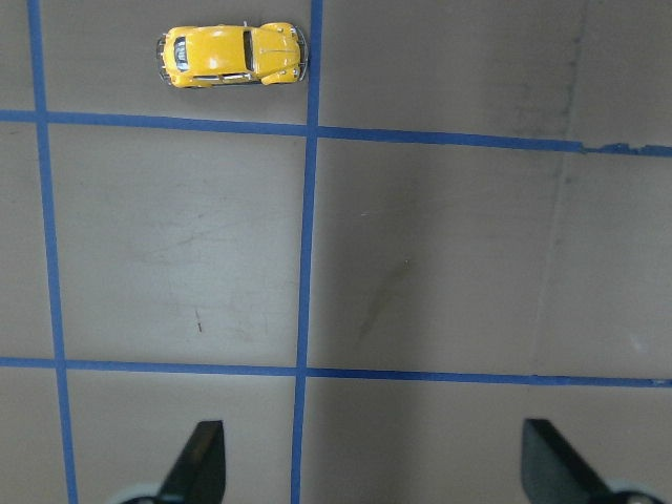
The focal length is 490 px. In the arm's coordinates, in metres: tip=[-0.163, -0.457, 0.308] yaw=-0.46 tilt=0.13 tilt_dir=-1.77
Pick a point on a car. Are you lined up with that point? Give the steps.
Car: at (223, 55)
Where the gripper would land: (340, 239)
Error right in the image ≈ -0.095 m
Error up in the image ≈ 0.160 m
Image right, in the arm's axes = (cos(yaw), sin(yaw)) = (cos(-0.46), sin(-0.46)) = (0.896, -0.444)
Image up, in the arm's axes = (-sin(yaw), cos(yaw)) = (0.444, 0.896)
Move = error right * image right + error up * image up = -0.095 * (0.896, -0.444) + 0.160 * (0.444, 0.896) = (-0.014, 0.186) m
Goal = tip + move = (-0.163, -0.457) + (-0.014, 0.186) = (-0.177, -0.271) m
Length of the move = sqrt((-0.014)^2 + 0.186^2) = 0.187 m
Lined up (within 0.02 m)? 0.187 >= 0.02, so no
